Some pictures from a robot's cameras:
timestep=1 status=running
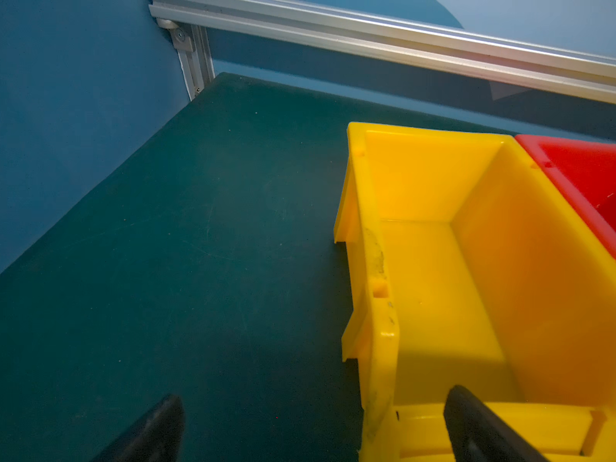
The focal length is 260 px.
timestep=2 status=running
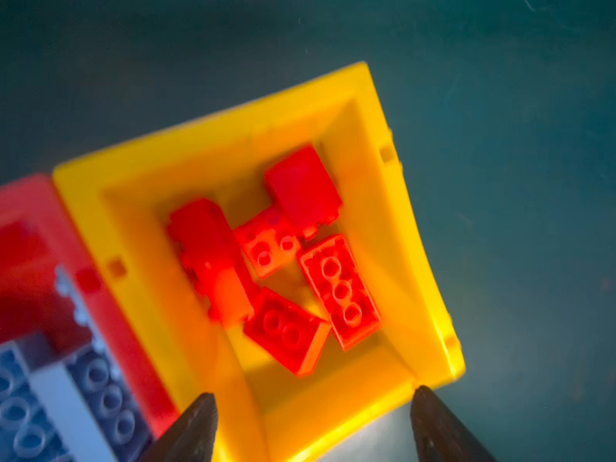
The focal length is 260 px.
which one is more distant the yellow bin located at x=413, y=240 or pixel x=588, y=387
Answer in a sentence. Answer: As for the yellow bin located at x=413, y=240 and pixel x=588, y=387, the farther away is pixel x=588, y=387.
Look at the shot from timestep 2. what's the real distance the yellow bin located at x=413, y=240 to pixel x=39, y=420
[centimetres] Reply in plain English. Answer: Straight-line distance, the yellow bin located at x=413, y=240 to pixel x=39, y=420: 20.6 cm.
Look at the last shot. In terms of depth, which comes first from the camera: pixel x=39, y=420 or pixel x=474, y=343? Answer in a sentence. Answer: Out of pixel x=39, y=420 and pixel x=474, y=343, closest to the camera is pixel x=39, y=420.
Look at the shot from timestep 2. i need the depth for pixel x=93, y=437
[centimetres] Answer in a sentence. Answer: The z-distance from the camera to pixel x=93, y=437 is 12.5 cm.
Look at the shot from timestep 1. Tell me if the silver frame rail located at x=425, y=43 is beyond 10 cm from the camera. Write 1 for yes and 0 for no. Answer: 1
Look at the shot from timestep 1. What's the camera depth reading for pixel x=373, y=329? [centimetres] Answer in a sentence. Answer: Pixel x=373, y=329 has a depth from the camera of 9.2 cm.
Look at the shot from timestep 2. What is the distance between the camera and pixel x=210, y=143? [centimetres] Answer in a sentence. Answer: The estimated depth of pixel x=210, y=143 from the camera is 10.4 cm.
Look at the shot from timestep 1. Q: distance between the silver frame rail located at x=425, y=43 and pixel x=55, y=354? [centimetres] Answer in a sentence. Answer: The vector from the silver frame rail located at x=425, y=43 to pixel x=55, y=354 has a length of 40.4 cm.
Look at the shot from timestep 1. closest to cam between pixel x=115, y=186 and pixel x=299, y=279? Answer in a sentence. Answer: Between pixel x=115, y=186 and pixel x=299, y=279, the one that comes first in depth is pixel x=299, y=279.
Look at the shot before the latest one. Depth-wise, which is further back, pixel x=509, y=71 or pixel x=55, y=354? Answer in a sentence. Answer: Of pixel x=509, y=71 and pixel x=55, y=354, the one farther from the camera is pixel x=509, y=71.
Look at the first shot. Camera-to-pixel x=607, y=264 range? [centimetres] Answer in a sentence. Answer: Measured from the camera, pixel x=607, y=264 is 11.8 cm away.
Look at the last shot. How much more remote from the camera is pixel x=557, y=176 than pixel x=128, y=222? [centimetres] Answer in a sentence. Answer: The additional distance from the camera to pixel x=557, y=176, beyond pixel x=128, y=222, is 12.5 cm.
